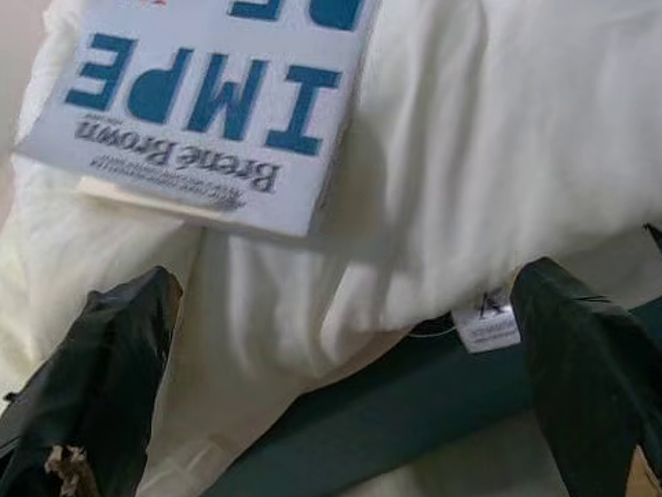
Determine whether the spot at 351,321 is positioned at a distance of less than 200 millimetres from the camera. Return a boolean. False
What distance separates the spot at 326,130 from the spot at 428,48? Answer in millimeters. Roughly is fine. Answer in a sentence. The distance of the spot at 326,130 from the spot at 428,48 is about 48 millimetres.
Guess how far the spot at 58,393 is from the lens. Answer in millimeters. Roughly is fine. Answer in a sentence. In this image, the depth of the spot at 58,393 is roughly 67 millimetres.
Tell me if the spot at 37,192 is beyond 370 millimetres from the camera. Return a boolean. False
